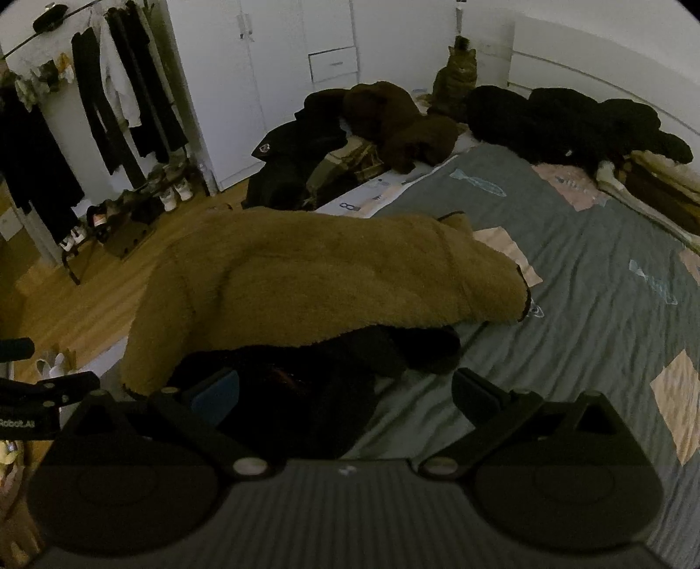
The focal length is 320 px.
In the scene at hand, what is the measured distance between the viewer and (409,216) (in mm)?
472

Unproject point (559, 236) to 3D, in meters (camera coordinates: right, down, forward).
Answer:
(0.500, -0.133, 0.632)

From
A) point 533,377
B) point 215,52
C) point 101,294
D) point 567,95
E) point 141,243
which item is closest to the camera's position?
point 533,377

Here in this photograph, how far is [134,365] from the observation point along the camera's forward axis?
31.7cm

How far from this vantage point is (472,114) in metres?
0.991

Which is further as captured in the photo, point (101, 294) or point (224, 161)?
point (224, 161)

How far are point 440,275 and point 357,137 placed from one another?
29.03 inches

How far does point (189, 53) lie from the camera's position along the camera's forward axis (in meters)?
1.118

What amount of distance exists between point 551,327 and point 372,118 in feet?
2.589

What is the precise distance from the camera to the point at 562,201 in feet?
2.352

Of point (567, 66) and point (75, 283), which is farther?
point (75, 283)

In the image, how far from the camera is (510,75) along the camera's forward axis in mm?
1084

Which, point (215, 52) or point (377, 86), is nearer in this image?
point (377, 86)

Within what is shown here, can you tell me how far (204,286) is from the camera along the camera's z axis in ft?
1.114

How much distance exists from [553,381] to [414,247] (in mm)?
309

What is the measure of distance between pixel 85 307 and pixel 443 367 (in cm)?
180.0

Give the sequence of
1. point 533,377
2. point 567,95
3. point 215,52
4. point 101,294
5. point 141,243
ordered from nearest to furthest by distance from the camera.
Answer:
point 533,377 < point 567,95 < point 215,52 < point 101,294 < point 141,243

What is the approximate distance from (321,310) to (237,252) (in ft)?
0.387

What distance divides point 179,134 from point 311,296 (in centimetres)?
152.6

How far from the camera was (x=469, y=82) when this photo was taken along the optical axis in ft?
3.355

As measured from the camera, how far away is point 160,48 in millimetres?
1047

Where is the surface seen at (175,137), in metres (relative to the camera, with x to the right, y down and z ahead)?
(-0.867, -0.794, 1.351)

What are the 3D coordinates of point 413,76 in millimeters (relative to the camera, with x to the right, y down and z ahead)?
(404, -1286, 1587)
